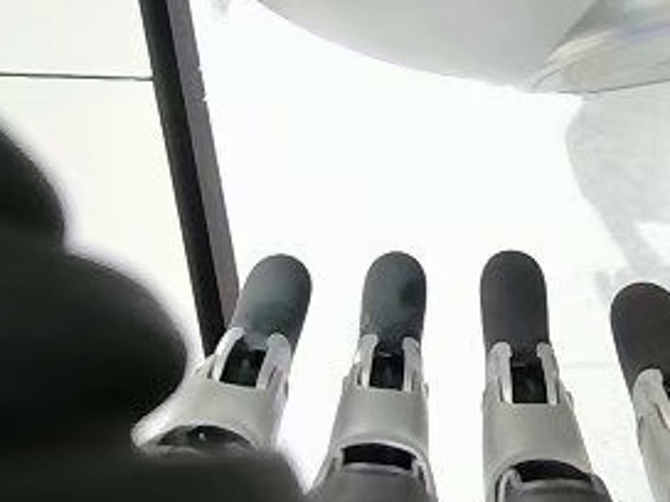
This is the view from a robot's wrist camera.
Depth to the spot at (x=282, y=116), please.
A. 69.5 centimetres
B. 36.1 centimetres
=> A
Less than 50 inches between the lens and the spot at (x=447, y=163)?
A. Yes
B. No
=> A
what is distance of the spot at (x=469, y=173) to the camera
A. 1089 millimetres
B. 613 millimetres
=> B
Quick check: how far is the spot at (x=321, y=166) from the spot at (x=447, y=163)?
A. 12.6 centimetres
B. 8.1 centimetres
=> A
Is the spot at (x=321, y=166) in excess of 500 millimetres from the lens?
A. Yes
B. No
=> A
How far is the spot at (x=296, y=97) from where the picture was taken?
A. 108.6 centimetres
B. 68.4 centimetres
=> B
